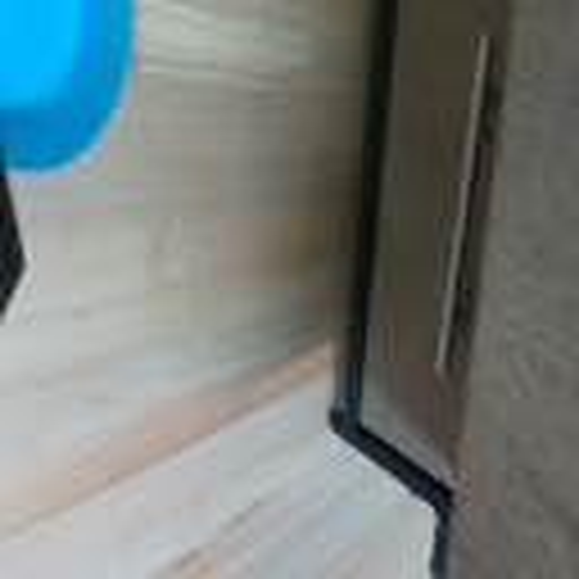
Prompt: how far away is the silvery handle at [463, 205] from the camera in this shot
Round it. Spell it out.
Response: Fifty-one centimetres.

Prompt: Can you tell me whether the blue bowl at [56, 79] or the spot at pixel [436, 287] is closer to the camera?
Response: The blue bowl at [56, 79].

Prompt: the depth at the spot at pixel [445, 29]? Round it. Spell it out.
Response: Fifty-one centimetres.

